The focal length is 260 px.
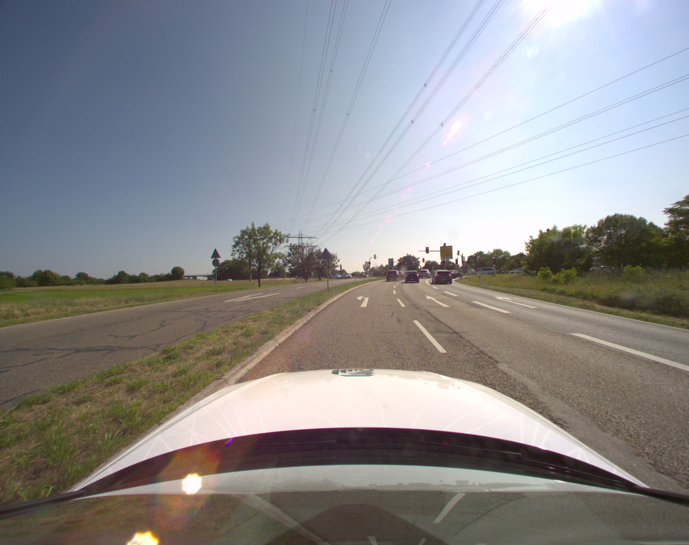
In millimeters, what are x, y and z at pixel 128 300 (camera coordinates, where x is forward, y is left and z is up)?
(14363, 12306, -1633)

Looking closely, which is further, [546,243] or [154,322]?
[546,243]

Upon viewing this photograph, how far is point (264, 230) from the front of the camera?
27875 millimetres

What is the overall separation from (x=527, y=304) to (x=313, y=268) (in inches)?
1403

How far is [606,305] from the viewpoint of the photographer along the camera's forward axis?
11.3 meters

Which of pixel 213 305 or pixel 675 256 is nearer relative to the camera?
pixel 213 305

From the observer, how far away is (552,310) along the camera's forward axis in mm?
9256

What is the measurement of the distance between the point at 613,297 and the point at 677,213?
31.4 m

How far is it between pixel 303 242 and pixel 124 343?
3528cm

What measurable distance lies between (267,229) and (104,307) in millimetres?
18697

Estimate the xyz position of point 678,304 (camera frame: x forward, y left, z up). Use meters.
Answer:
(8.96, -11.44, -1.16)

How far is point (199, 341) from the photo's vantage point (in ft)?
16.9

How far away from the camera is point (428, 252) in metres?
55.9

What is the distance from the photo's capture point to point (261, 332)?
5771mm

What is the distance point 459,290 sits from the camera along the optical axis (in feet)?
60.2

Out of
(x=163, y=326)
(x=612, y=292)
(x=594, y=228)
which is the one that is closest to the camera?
(x=163, y=326)

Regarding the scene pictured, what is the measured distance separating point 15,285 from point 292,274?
270 ft

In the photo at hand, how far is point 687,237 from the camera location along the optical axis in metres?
28.4

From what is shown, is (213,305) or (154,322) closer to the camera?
(154,322)

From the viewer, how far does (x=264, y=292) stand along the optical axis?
19253 millimetres

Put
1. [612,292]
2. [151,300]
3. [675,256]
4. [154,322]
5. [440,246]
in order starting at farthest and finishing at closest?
1. [440,246]
2. [675,256]
3. [151,300]
4. [612,292]
5. [154,322]

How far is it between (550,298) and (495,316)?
255 inches

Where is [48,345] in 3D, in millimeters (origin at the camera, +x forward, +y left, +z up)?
(5671, 6623, -1611)
